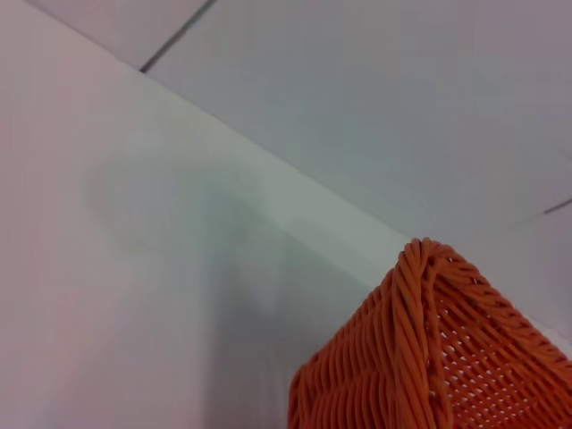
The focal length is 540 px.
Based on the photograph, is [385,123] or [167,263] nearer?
[167,263]

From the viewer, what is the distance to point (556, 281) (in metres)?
0.579

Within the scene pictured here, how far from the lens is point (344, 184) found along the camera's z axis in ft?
1.476

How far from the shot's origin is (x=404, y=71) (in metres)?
0.344

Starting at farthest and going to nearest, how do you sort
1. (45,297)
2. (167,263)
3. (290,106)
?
(290,106), (167,263), (45,297)

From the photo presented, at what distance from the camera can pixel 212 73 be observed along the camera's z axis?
34.9cm

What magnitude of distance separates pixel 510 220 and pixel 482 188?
0.201 ft

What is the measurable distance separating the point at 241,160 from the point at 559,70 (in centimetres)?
21.2

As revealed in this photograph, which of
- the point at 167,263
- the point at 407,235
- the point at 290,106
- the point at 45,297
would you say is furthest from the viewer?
the point at 407,235

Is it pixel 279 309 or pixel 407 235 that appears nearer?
pixel 279 309

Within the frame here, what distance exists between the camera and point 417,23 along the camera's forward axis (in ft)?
1.041

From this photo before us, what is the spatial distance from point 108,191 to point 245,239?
0.332ft

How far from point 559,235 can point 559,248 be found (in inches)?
1.02

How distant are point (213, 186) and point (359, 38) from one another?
5.00 inches

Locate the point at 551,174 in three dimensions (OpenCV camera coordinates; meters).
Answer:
(0.212, -0.033, 0.429)

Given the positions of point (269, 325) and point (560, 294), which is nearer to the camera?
point (269, 325)

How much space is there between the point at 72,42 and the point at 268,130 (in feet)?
0.463

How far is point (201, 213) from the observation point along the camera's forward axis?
32.8 cm

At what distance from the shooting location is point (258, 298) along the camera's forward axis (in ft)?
1.091

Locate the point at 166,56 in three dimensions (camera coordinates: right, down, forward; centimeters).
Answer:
(-7.0, -9.9, 33.8)

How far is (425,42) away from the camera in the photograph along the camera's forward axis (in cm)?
32.7

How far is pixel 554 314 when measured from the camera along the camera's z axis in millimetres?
641

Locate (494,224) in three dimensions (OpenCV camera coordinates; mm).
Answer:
(192, 7, 490)
